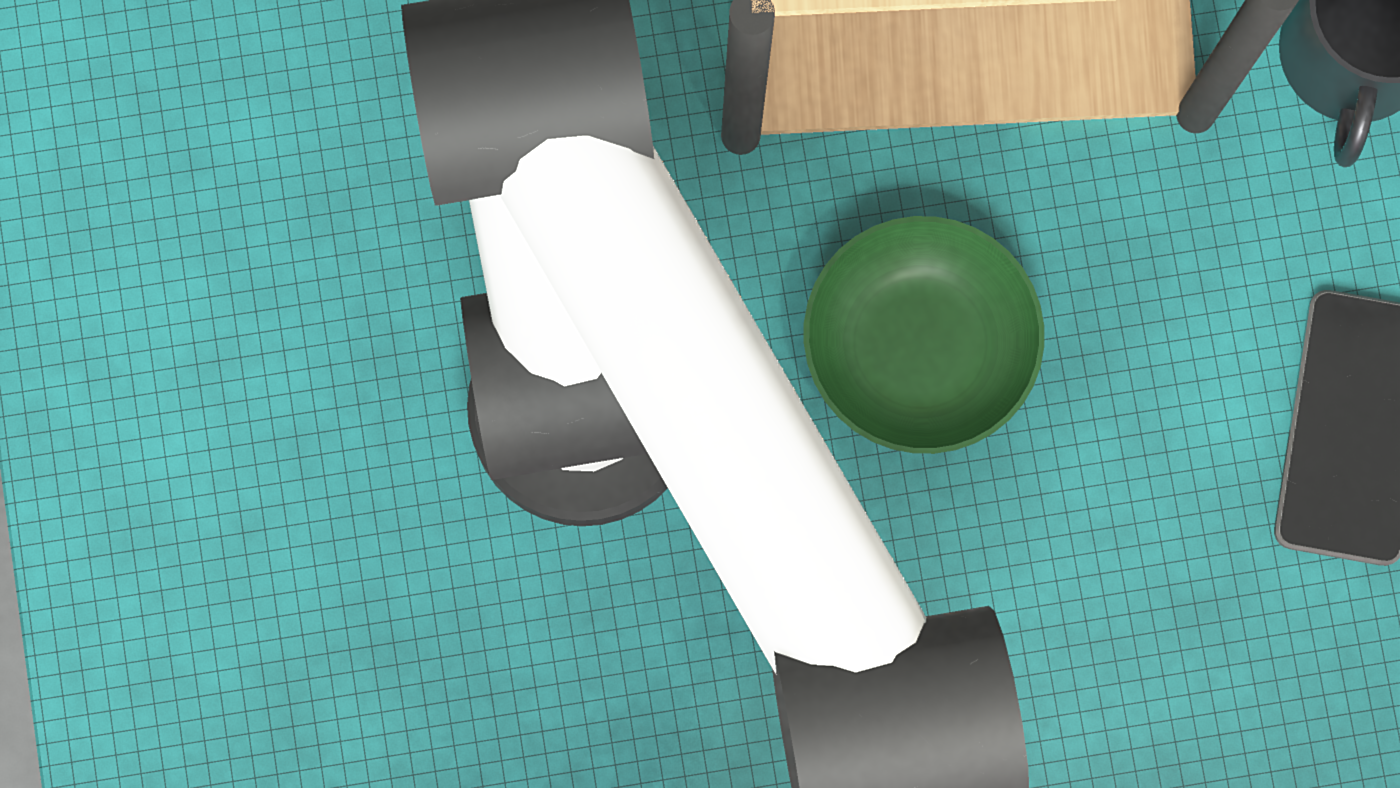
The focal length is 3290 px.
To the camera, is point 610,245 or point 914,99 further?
point 914,99

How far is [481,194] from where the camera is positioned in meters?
1.48

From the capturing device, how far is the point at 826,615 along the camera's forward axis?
144.7 centimetres

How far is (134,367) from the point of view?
1777mm

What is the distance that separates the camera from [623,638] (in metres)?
1.76

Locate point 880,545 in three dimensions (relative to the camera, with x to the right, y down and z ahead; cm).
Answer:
(8.1, 6.8, 147.0)

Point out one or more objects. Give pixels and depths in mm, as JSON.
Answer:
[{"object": "bowl", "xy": [924, 334], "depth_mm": 1779}]

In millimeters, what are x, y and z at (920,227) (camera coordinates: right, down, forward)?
(118, -89, 1766)

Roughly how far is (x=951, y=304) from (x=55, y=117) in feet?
1.64

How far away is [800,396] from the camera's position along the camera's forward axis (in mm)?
1778

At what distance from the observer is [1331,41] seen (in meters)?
1.81

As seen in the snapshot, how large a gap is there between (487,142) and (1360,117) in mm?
520

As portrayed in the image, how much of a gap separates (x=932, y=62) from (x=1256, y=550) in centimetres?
31.7

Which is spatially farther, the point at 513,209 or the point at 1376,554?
the point at 1376,554

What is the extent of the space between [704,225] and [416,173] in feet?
0.52

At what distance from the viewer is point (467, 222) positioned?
1791 mm

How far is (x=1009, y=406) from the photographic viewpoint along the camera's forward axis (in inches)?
68.91
